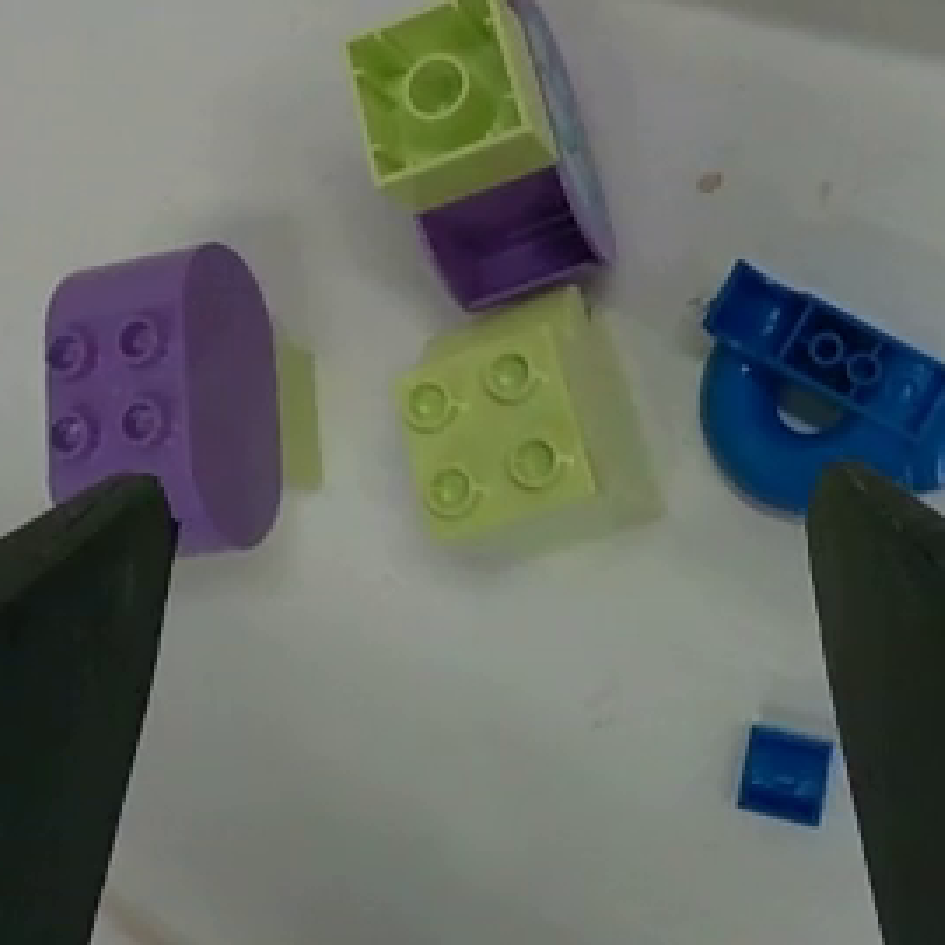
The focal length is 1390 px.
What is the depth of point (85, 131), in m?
0.353
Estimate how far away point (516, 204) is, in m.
0.273
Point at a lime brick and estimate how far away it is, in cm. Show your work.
Location: (453, 117)
Endpoints: (418, 14), (477, 190)
Size in the image = √((477 - 418)² + (190 - 14)²) = 186 px
Physical size ≈ 3.5 cm
Distance = focal length · physical size / size in the image = 1390 · 3.5 / 186 = 26.2 cm
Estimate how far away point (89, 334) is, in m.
0.270
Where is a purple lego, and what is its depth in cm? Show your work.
Location: (159, 341)
Endpoints: (51, 404), (278, 396)
Size in the image = √((278 - 51)² + (404 - 396)²) = 227 px
Physical size ≈ 4.7 cm
Distance = focal length · physical size / size in the image = 1390 · 4.7 / 227 = 28.8 cm
